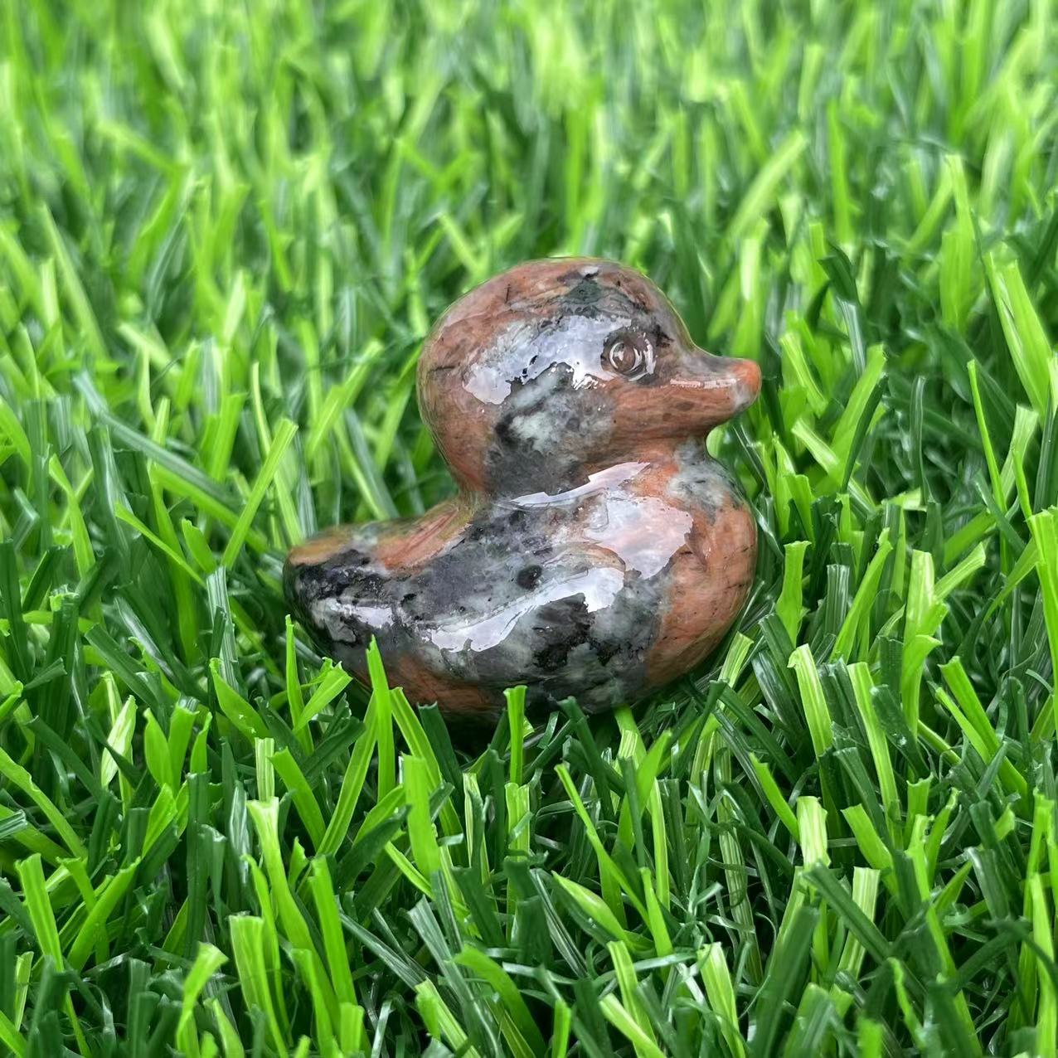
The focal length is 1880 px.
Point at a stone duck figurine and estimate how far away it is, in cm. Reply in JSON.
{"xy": [550, 504], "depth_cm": 15.1}
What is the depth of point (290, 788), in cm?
14.3
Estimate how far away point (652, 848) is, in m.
0.144
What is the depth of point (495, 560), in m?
0.148
